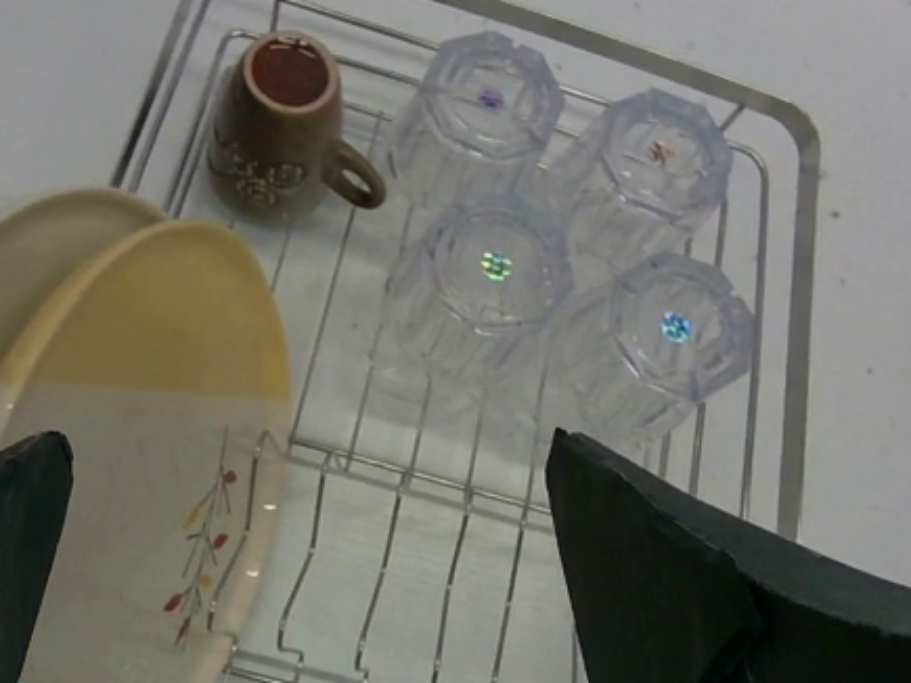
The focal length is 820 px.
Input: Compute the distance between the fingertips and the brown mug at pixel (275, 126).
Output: Roughly 24.1 cm
